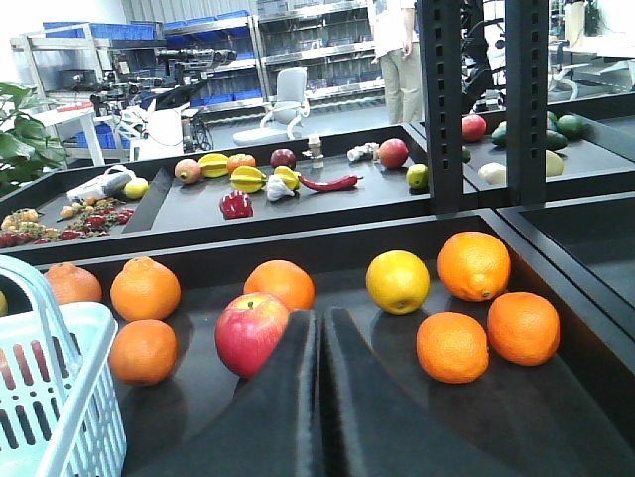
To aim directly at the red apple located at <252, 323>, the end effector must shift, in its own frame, down.
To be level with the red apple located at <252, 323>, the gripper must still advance 36.9 centimeters.
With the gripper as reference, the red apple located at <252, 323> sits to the left.
